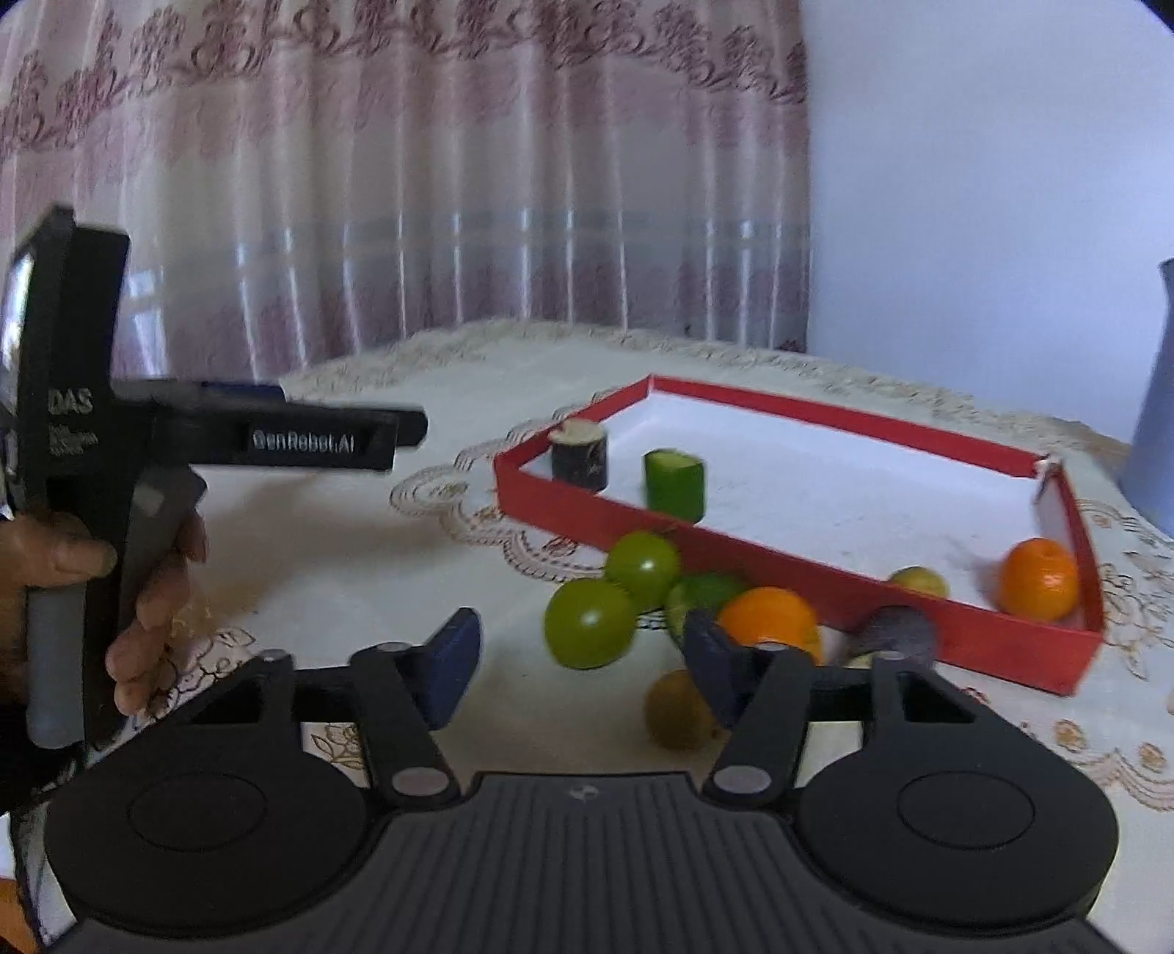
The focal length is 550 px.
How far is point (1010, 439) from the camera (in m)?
0.40
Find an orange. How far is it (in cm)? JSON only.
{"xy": [768, 614], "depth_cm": 17.4}
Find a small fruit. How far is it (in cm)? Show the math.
Position in the image: (588, 624)
Edge pixels: (544, 623), (636, 623)
Apparent span = 636 − 544 = 92 px
Actual span ≈ 3.5 cm
Depth = focal length × actual span ÷ apparent span = 550 × 3.5 ÷ 92 = 20.9 cm
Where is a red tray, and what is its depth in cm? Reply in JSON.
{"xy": [984, 641], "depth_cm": 16.9}
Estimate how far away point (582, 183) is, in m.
0.97
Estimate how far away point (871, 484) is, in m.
0.32
